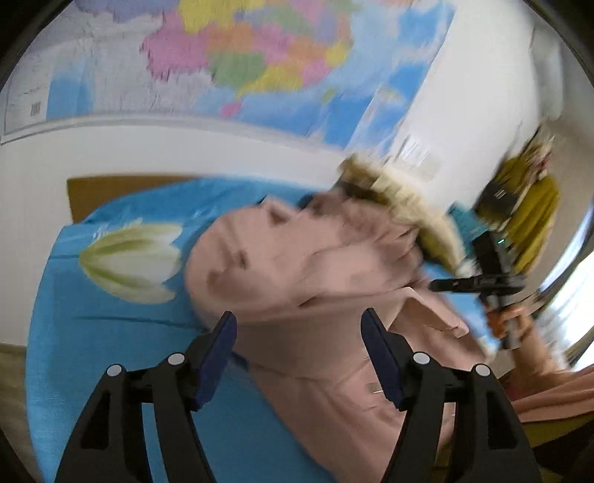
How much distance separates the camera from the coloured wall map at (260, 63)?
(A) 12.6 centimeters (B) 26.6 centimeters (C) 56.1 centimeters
(B)
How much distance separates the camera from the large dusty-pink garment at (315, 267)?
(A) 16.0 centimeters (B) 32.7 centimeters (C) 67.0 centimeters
(B)
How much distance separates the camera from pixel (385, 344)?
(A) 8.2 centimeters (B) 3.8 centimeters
(A)
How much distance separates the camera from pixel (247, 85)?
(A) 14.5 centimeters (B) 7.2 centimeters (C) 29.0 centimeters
(C)
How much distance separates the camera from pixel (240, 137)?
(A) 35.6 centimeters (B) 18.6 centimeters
(A)
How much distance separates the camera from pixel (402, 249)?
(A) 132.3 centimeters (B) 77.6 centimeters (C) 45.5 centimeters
(C)
